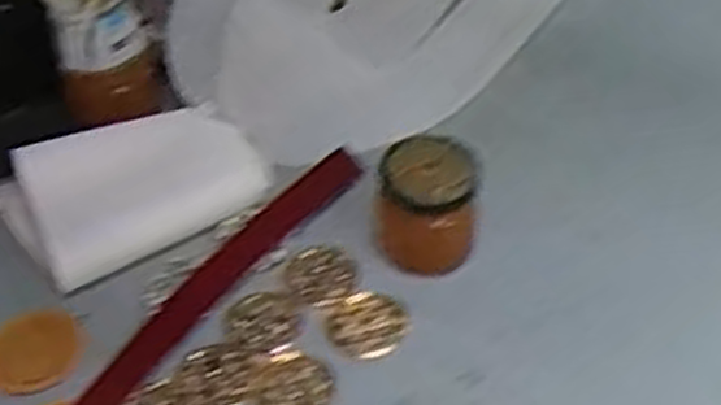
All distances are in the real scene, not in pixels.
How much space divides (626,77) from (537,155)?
106 mm

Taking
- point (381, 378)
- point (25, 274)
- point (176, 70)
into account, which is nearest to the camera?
point (381, 378)

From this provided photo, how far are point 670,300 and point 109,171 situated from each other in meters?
0.364

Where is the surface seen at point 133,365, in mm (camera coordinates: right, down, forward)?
(-133, 95, 594)

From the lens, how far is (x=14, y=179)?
0.698 meters

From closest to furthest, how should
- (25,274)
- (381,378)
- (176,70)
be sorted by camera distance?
(381,378)
(25,274)
(176,70)

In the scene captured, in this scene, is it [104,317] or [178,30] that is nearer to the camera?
[104,317]

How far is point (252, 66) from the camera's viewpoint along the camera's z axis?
0.746m

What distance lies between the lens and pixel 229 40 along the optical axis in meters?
0.741

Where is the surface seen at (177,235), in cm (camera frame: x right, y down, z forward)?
(-11.8, 2.1, 65.5)

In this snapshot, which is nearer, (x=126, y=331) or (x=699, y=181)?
(x=126, y=331)

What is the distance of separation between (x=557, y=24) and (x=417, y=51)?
0.349ft

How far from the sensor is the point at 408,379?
1.886 ft

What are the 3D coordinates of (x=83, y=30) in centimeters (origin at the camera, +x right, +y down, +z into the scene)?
(-18.5, -11.5, 68.1)

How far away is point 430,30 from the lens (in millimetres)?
775

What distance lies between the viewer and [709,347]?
0.579 m

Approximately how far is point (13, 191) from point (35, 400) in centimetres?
17.2

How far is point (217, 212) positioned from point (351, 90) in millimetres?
160

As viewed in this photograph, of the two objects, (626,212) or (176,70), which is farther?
(176,70)

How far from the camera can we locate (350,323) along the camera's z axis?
605 mm

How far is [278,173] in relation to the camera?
2.295 feet

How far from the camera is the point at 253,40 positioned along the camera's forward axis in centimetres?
74.3

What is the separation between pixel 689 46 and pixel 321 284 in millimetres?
346
